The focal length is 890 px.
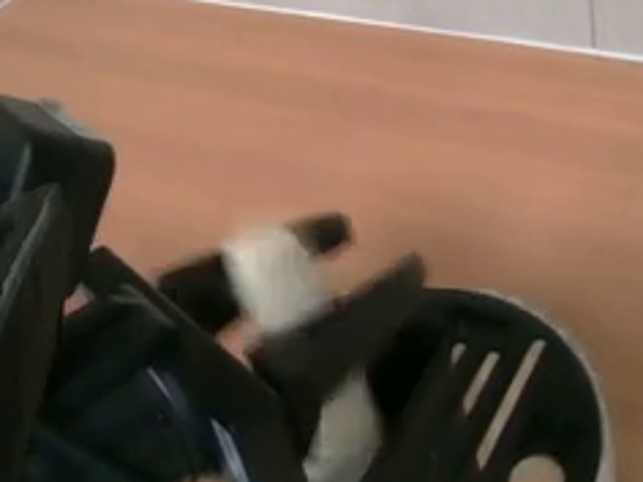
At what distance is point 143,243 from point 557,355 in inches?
20.26

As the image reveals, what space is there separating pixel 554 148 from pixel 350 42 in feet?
0.929

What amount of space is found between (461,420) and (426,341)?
4.2 cm

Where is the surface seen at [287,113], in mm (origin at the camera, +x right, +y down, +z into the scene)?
(-34, -129, 890)

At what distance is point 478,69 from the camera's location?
0.850 meters

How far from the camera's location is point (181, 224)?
81.7cm

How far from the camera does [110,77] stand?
1028 mm

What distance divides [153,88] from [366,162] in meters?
0.308

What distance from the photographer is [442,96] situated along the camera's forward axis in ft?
2.750

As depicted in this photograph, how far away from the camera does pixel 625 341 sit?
1.960ft

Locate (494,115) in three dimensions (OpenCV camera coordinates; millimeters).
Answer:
(157, -114, 801)

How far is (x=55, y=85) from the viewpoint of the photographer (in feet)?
3.337

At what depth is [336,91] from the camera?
2.922 feet

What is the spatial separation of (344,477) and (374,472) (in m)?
0.012

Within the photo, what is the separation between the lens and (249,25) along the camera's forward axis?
1.010 m

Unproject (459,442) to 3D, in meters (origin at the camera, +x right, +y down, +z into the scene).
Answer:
(0.054, 0.079, 0.347)

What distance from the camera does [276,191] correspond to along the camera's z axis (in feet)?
2.659
